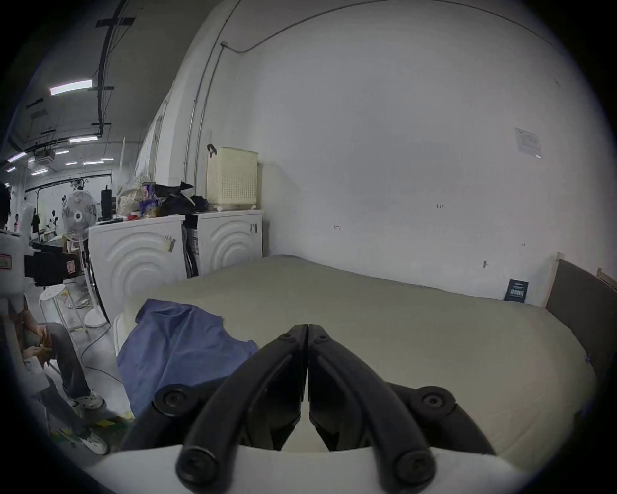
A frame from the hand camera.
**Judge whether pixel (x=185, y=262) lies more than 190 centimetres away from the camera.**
No.

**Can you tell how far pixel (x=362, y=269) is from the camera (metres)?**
Close to 1.141 metres.

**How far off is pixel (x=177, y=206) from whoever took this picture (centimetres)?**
It's about 89.8 centimetres away.

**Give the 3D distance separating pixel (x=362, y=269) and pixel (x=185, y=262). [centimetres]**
Roughly 109.6 centimetres in a straight line.

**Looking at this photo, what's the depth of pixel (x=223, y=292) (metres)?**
Around 0.746 metres.

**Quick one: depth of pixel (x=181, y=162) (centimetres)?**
I'd estimate 142.1 centimetres.

